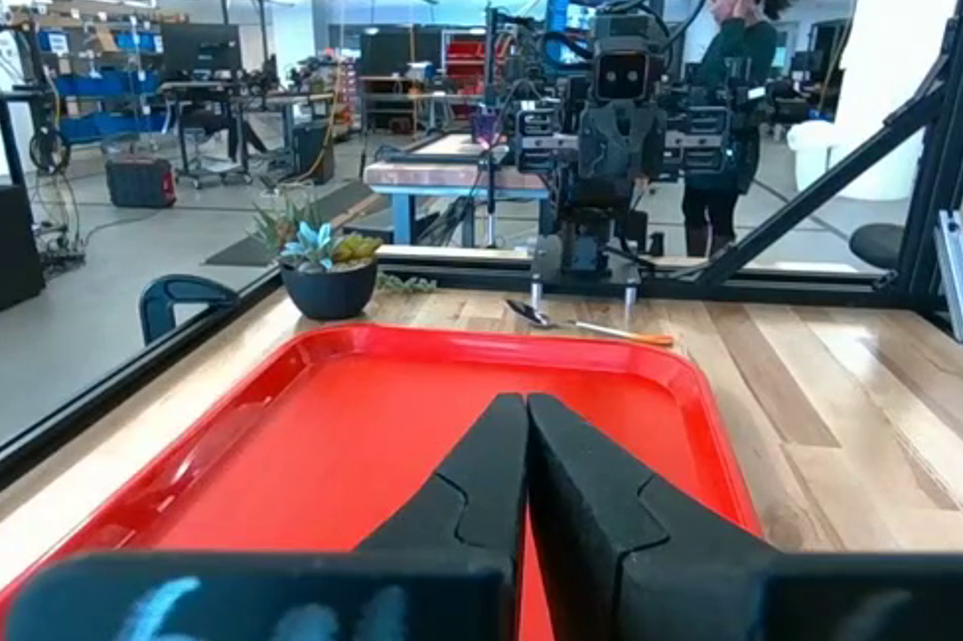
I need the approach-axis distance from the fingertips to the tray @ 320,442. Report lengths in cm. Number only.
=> 29.7
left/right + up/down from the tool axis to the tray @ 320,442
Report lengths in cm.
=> left: 11.8 and down: 18.5
